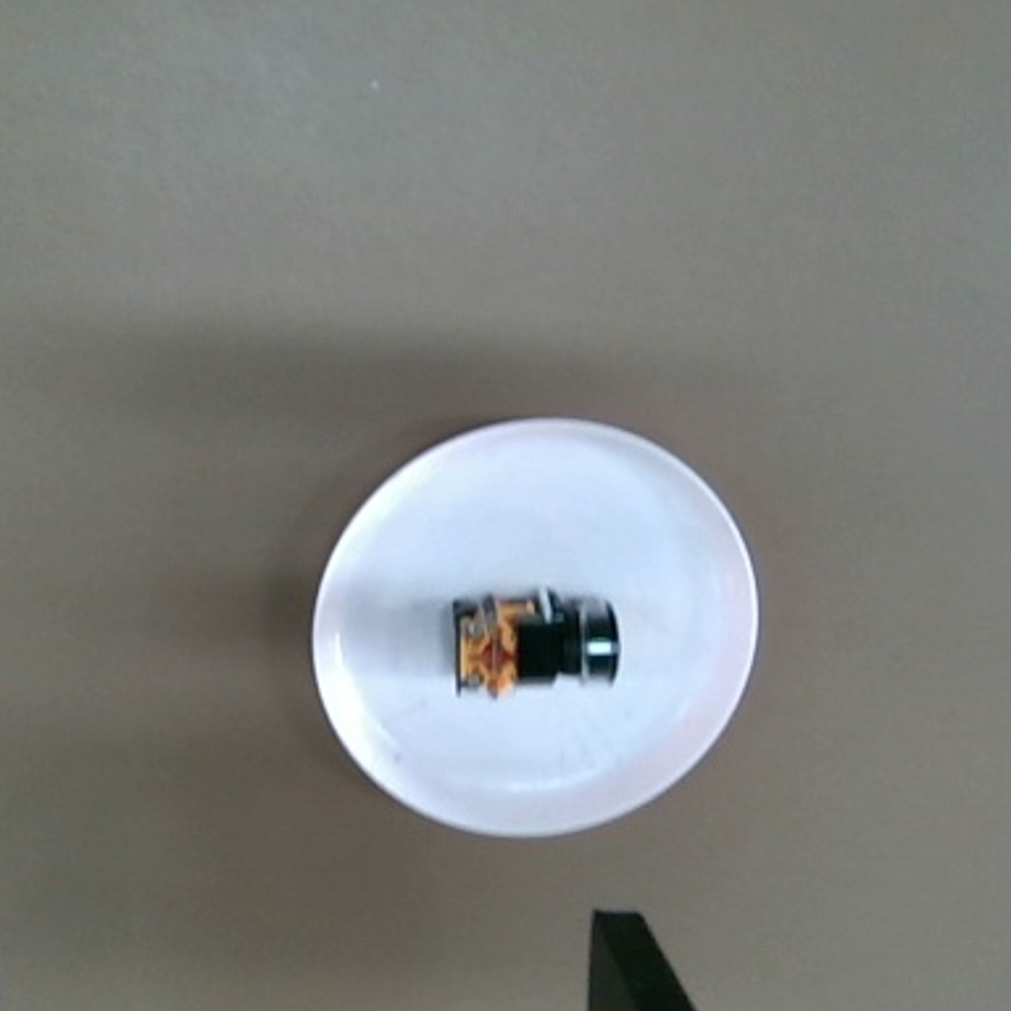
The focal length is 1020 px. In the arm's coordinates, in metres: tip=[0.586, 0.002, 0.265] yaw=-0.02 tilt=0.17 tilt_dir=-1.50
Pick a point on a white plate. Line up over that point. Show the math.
White plate: at (522, 506)
Spot straight below the gripper: (323, 523)
Error right in the picture ≈ 0.083 m
Error up in the picture ≈ 0.006 m
Picture right, in the arm's axes = (cos(yaw), sin(yaw)) = (cos(-0.02), sin(-0.02)) = (1.000, -0.020)
Picture up, in the arm's axes = (-sin(yaw), cos(yaw)) = (0.020, 1.000)
Move = error right * picture right + error up * picture up = 0.083 * (1.000, -0.020) + 0.006 * (0.020, 1.000) = (0.083, 0.004) m
Goal = tip + move = (0.586, 0.002) + (0.083, 0.004) = (0.669, 0.006) m
Distance to move = sqrt(0.083^2 + 0.004^2) = 0.083 m
Lined up before the move (within 0.02 m)? 0.083 >= 0.02, so no
